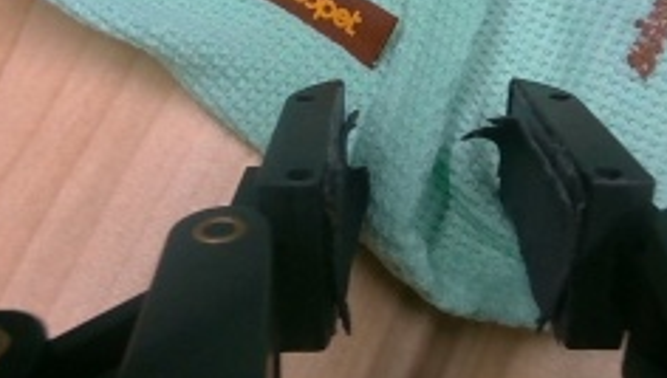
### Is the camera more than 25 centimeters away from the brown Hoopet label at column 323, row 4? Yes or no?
no

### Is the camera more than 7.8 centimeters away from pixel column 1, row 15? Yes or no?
yes

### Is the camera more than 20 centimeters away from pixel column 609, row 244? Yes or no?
no

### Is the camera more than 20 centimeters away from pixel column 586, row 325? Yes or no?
no

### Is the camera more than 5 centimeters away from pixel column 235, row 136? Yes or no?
yes

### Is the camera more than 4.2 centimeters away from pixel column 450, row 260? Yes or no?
yes

